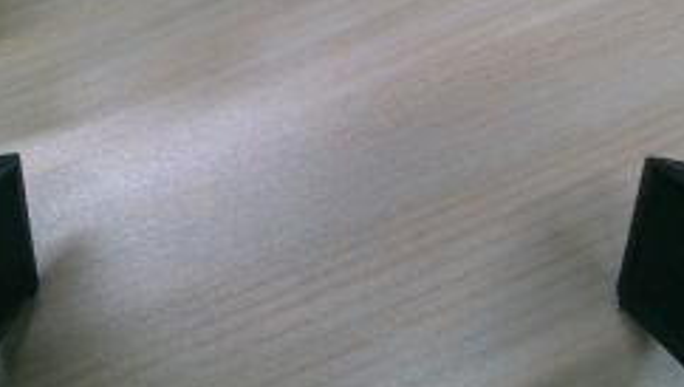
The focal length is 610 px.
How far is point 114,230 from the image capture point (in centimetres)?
10.0

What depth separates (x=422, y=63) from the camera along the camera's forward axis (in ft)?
0.39

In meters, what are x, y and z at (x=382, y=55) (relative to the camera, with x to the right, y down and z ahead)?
(0.008, -0.027, 0.117)

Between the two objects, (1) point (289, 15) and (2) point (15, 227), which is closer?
(2) point (15, 227)

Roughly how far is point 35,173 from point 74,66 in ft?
0.07

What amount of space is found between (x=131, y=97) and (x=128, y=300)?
0.122ft

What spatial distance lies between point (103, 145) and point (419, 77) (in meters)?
0.06

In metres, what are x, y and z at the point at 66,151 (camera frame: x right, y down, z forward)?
(-0.049, -0.007, 0.104)

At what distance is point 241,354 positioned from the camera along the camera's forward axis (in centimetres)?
9.7

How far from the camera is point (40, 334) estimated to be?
9.4 centimetres

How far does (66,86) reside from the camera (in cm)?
10.8

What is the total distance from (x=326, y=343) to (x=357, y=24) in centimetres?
6.1

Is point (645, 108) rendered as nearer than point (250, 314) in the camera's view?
No

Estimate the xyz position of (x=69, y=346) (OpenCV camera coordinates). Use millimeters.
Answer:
(-43, 24, 94)

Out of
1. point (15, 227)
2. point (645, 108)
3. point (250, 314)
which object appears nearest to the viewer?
point (15, 227)

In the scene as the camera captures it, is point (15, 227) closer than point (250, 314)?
Yes

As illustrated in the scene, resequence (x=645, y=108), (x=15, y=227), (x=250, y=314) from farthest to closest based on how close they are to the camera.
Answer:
(x=645, y=108) > (x=250, y=314) > (x=15, y=227)

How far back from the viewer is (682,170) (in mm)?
86

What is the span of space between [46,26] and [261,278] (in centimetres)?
6.5

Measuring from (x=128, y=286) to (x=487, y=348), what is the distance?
58 mm

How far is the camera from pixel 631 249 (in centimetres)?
9.0

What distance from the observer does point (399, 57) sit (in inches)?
4.62

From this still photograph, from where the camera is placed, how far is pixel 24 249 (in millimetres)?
78
